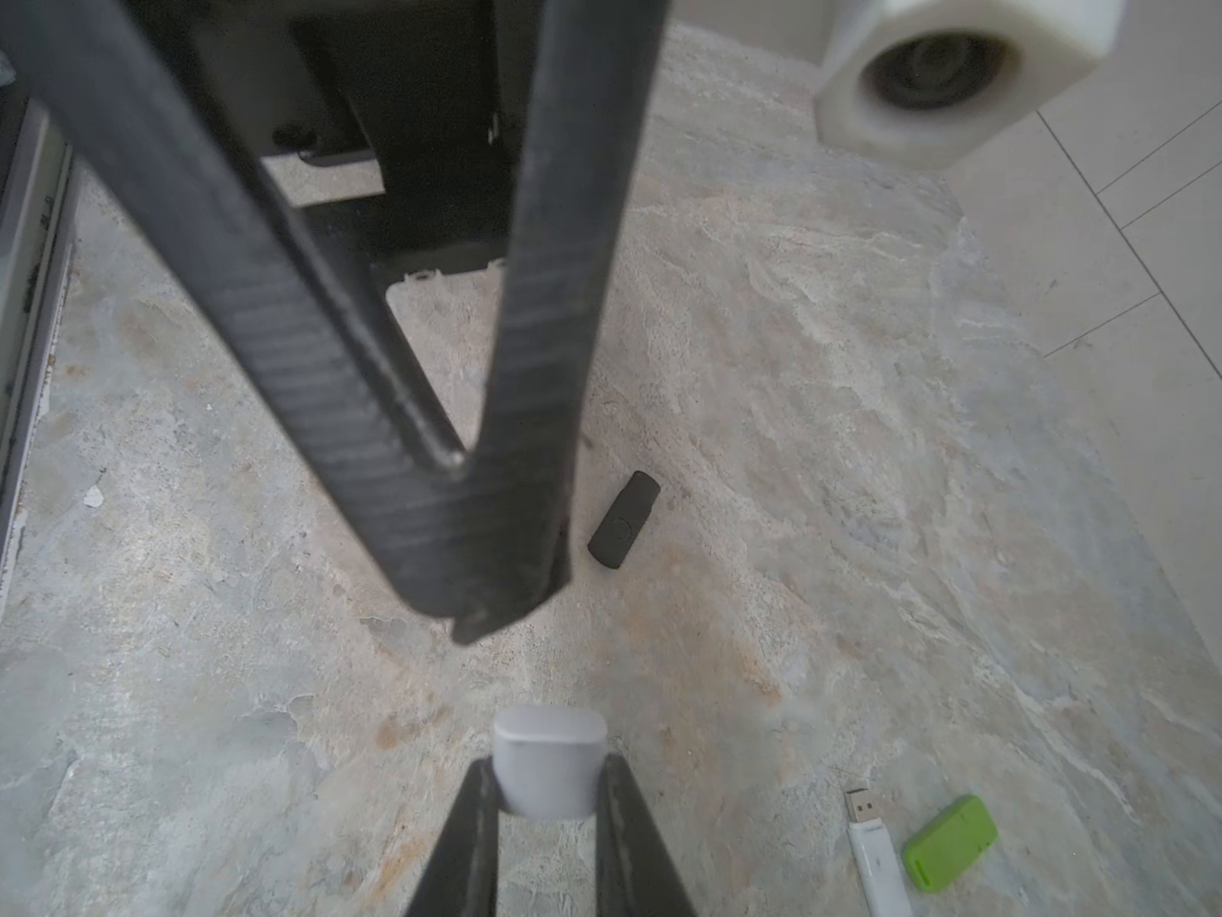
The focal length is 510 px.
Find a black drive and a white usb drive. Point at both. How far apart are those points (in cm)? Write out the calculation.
Black drive: at (623, 520), depth ≈ 26.7 cm
White usb drive: at (879, 866), depth ≈ 24.0 cm
Difference in the image plane ≈ 18.8 cm
Depth difference = 26.7 − 24.0 = 2.7 cm
Total distance = √(difference in the image plane² + depth difference²) = √(18.8² + 2.7²) = 19.0 cm
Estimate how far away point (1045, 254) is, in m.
0.44
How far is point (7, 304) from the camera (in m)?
0.23
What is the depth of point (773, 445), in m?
0.33
